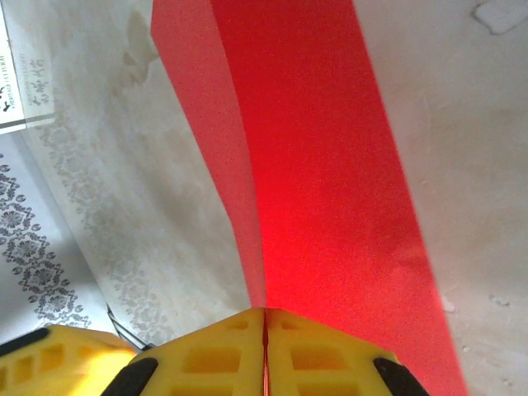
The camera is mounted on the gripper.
tool tip to the red paper at <347, 264> along axis	3.1 cm.
the red paper at <347, 264> L/R	Right.
